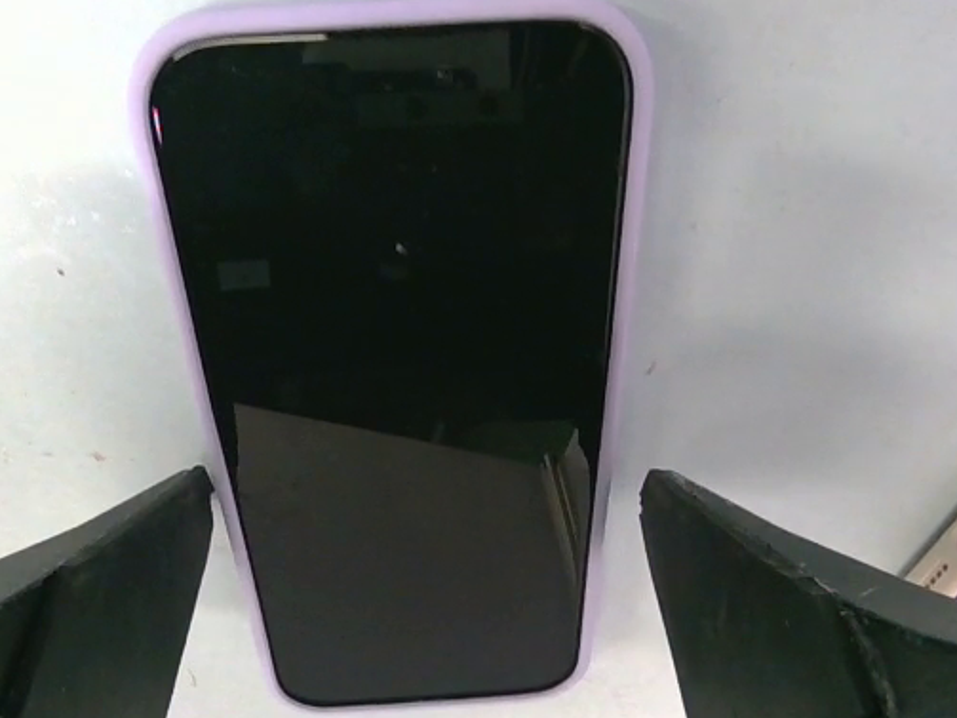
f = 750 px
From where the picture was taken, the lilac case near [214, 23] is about 104 mm away.
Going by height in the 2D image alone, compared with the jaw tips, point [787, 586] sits lower.
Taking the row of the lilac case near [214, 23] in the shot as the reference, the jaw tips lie below it.
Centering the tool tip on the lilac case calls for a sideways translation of 29 mm to the left.
